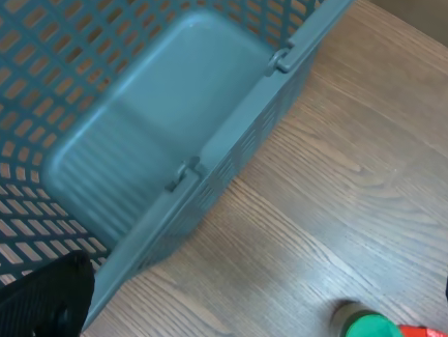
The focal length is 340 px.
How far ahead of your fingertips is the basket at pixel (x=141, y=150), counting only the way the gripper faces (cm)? 36.5 cm
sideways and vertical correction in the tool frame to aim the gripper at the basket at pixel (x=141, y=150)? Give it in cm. left 18.1 cm, down 14.1 cm
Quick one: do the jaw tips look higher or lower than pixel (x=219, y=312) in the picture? higher
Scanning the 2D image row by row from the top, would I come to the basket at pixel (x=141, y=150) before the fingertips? yes
